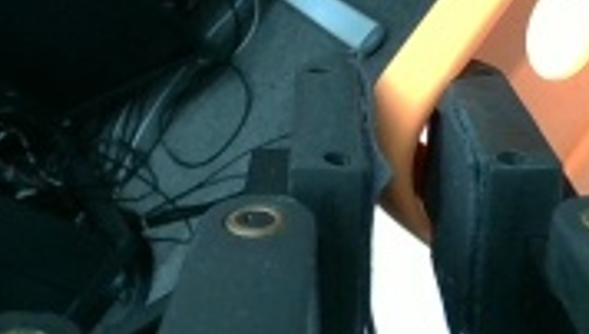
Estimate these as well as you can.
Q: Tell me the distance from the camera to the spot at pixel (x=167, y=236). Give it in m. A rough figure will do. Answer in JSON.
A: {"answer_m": 1.6}
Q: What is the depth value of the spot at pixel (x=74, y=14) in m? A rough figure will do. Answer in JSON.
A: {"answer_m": 1.6}
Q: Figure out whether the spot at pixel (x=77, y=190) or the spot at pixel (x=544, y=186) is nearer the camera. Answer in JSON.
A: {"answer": "spot at pixel (x=544, y=186)"}
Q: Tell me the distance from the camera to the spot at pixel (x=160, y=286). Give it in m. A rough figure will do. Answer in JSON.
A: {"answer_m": 1.5}
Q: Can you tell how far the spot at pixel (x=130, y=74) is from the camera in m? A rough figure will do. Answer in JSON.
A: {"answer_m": 1.7}
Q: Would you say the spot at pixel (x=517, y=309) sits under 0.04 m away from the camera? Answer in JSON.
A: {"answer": false}
